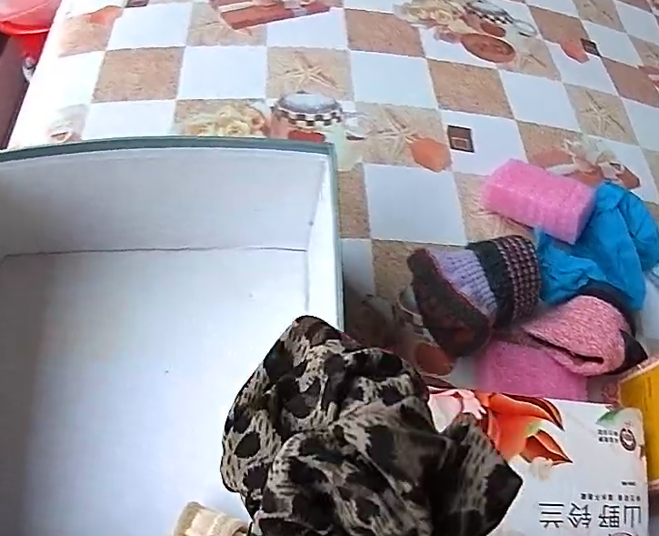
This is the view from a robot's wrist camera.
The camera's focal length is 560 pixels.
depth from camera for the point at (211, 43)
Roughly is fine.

I'd estimate 43 cm.

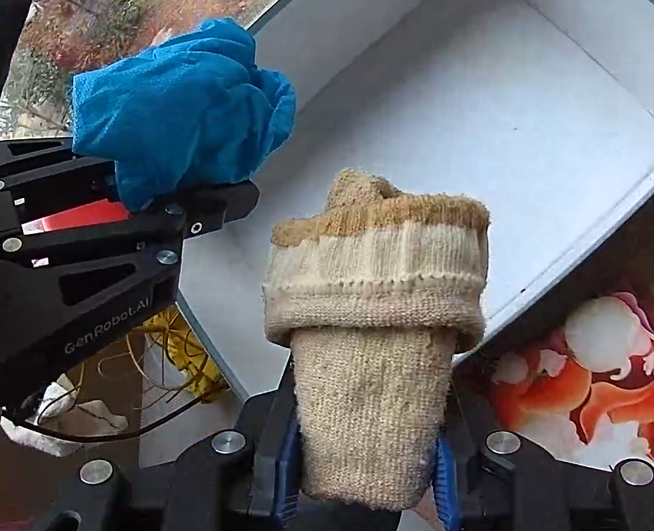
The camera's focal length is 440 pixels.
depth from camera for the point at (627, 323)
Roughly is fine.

I'd estimate 17 cm.

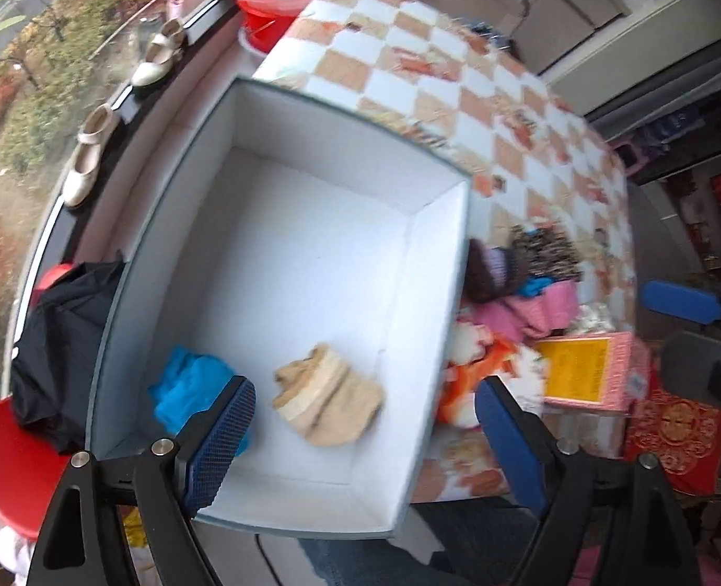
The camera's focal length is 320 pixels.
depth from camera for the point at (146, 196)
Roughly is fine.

I'd estimate 71 cm.

